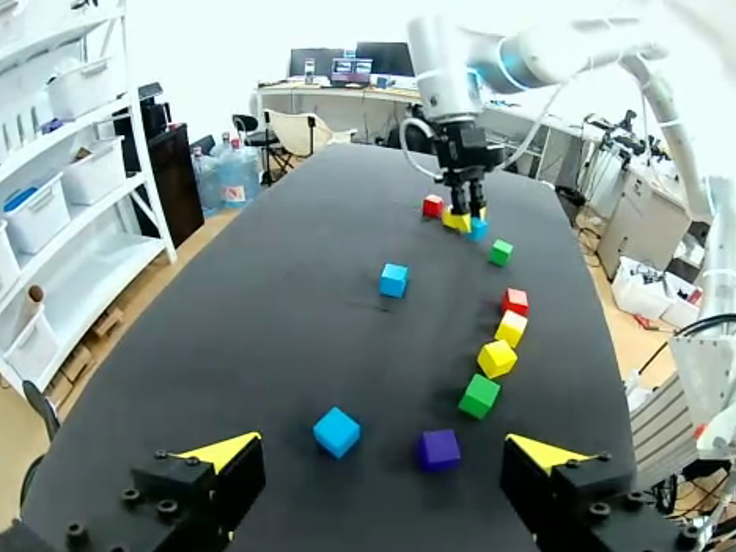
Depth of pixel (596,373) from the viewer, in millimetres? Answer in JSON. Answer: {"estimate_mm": 354}
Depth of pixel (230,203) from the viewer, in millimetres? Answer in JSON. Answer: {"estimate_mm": 2156}
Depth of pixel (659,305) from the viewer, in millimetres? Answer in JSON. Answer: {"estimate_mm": 1479}
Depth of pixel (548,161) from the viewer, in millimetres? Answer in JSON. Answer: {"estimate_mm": 2651}
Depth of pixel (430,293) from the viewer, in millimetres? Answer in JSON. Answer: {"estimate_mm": 459}
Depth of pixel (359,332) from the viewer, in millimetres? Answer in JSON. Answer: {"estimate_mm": 396}
